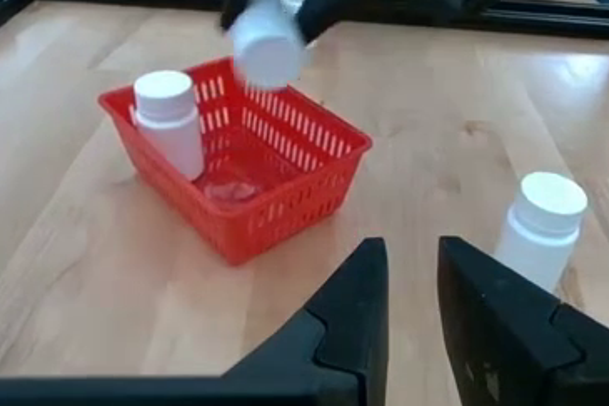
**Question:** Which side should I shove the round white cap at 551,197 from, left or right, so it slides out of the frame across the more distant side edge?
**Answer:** right

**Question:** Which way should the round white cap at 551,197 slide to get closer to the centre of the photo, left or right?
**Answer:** left

